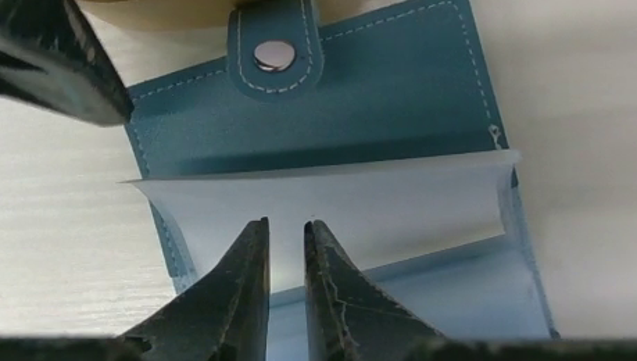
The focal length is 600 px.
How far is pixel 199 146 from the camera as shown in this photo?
17.3cm

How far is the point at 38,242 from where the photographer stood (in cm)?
18.9

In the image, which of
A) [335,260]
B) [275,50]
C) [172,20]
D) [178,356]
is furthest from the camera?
[172,20]

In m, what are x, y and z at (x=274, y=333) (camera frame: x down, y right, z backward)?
(0.044, -0.013, -0.173)

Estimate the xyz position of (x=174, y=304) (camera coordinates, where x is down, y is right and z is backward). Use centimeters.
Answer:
(1.9, -2.2, -9.2)

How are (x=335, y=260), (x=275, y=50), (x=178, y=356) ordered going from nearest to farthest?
(x=178, y=356) → (x=335, y=260) → (x=275, y=50)

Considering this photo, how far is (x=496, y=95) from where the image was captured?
17.8 cm

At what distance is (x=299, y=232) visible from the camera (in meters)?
0.170

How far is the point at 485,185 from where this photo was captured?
162mm

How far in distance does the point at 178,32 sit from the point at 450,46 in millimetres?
84

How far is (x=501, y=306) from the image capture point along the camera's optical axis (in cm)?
16.8

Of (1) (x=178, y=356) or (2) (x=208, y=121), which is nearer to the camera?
(1) (x=178, y=356)

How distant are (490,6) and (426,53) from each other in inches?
1.16

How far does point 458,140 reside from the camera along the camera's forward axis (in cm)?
16.8

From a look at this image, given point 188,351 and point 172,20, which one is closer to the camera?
point 188,351

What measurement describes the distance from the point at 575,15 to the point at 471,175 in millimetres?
60

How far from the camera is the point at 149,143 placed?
0.173m

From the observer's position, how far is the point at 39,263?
18.9 cm

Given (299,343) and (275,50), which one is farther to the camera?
(299,343)

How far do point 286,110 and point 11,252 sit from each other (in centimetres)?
10.2

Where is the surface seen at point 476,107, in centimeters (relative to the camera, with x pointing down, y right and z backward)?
(-2.0, 4.3, -16.7)

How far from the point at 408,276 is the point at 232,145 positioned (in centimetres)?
6.3
